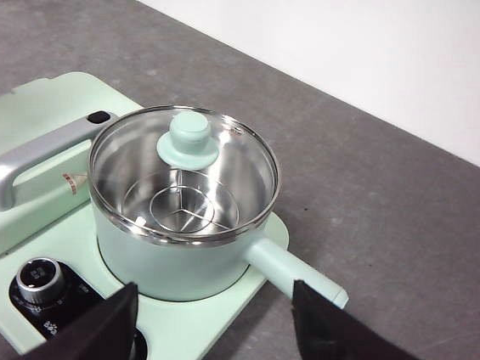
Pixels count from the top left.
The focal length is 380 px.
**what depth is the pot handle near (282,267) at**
approx. 29.6 cm

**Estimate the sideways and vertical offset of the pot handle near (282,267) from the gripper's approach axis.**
right: 5.2 cm, down: 8.2 cm

